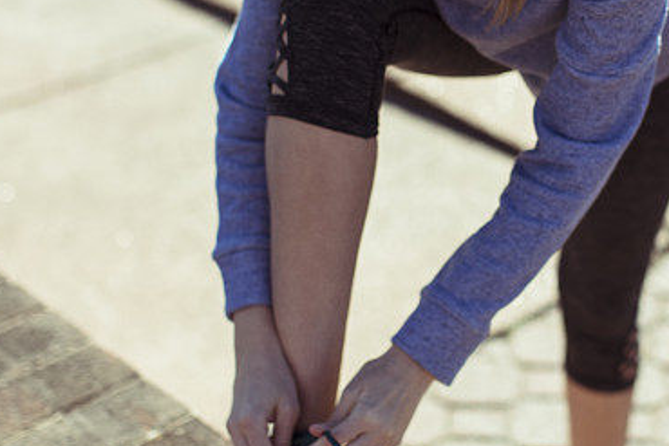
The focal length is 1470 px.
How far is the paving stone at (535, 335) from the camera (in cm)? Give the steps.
Opposite edges: (506, 342), (563, 342)
Physical size ≈ 11.1 cm
Apparent size = 563 - 506 = 57 px
Distance = focal length * physical size / apparent size = 1470 * 11.1 / 57 = 286.3 cm
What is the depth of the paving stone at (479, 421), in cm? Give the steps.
Opposite edges: (451, 420), (508, 424)
Physical size ≈ 10.5 cm
Apparent size = sqrt((508 - 451)^2 + (424 - 420)^2) = 57 px
Distance = focal length * physical size / apparent size = 1470 * 10.5 / 57 = 270.8 cm
